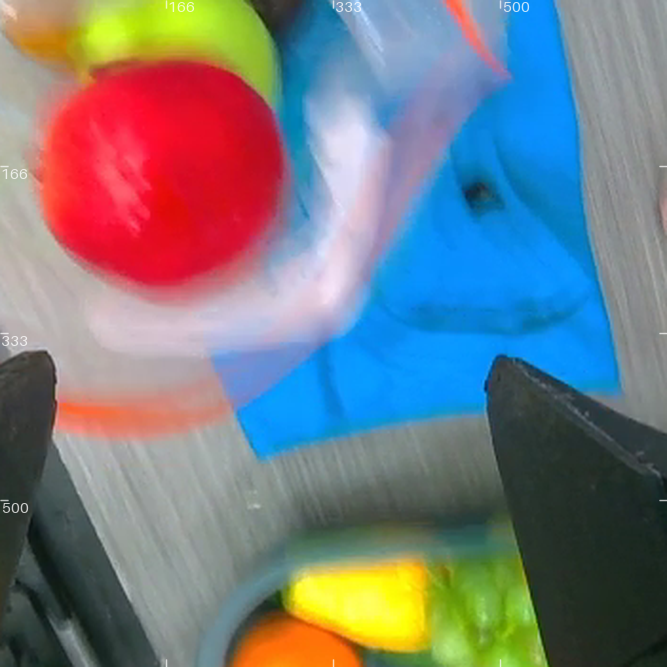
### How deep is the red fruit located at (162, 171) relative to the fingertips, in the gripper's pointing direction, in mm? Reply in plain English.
Around 72 mm forward.

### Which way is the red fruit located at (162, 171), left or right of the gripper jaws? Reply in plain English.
Left, judging by the image.

